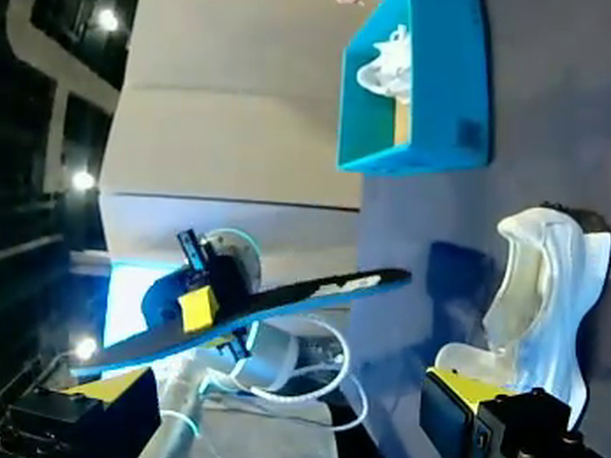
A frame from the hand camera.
Camera distance of the spot at pixel 485,43, in m?
Answer:
0.49 m.
How much further from the camera does the spot at pixel 85,243 appear to be than the spot at pixel 217,11, in m?
Answer:
3.85 m.
Give the depth of the spot at pixel 323,80 relative to the camera. In m, please.
Answer:
2.10 m.
Of the spot at pixel 80,340 and the spot at pixel 222,71, is the latter farther from the camera? Write 1 for yes and 0 for no.
Answer:
0
From where this photo was taken, how far away is the spot at pixel 486,205, in m?
Answer:
0.51 m.
Measure how far the spot at pixel 222,71 and the spot at pixel 217,11 are from each other. In m, please.
Answer:
0.41 m.
In the actual world, the spot at pixel 486,205 is how far from the spot at pixel 80,340, in m?
Answer:
6.88 m.
